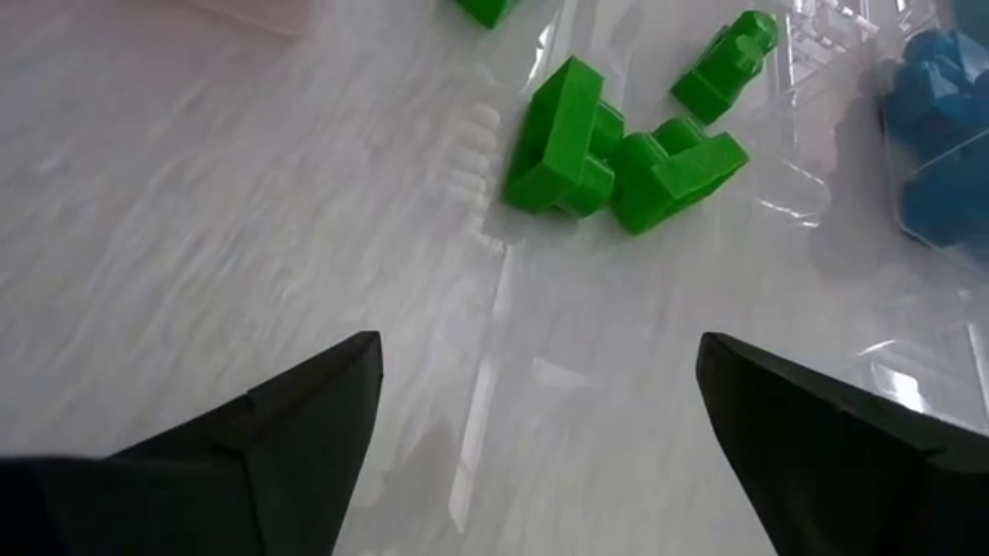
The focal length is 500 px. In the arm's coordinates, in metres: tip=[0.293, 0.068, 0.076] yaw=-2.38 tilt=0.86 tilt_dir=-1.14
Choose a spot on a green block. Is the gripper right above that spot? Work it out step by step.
Green block: at (561, 176)
Spot straight below the gripper: (443, 420)
Error right in the picture ≈ 0.034 m
Error up in the picture ≈ 0.089 m
Picture right, in the arm's axes = (cos(yaw), sin(yaw)) = (cos(-2.38), sin(-2.38)) = (-0.724, -0.690)
Picture up, in the arm's axes = (-sin(yaw), cos(yaw)) = (0.690, -0.724)
Move = error right × picture right + error up × picture up = 0.034 × (-0.724, -0.690) + 0.089 × (0.690, -0.724) = (0.037, -0.088) m
Goal = tip + move = (0.293, 0.068) + (0.037, -0.088) = (0.330, -0.020) m
Length of the move = √(0.037² + (-0.088)²) = 0.095 m
Lined up (within 0.02 m)? 0.095 ≥ 0.02, so no
